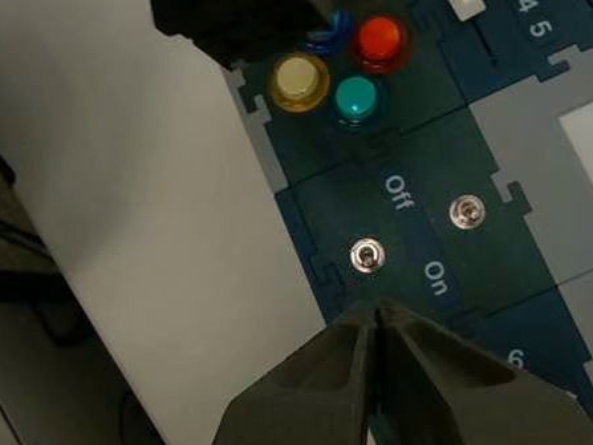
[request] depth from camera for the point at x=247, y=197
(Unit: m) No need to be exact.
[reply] That's 0.39 m.
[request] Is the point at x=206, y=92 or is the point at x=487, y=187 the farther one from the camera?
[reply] The point at x=206, y=92 sits farther back.
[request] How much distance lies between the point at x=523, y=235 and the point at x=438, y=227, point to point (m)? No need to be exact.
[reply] Best guess: 0.04 m.
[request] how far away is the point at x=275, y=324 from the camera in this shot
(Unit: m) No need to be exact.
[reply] It's 0.37 m away.
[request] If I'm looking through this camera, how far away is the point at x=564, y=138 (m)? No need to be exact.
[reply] 0.27 m or so.
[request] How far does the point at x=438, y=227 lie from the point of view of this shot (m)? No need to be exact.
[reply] The depth is 0.27 m.
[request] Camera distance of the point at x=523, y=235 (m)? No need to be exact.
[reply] Close to 0.26 m.
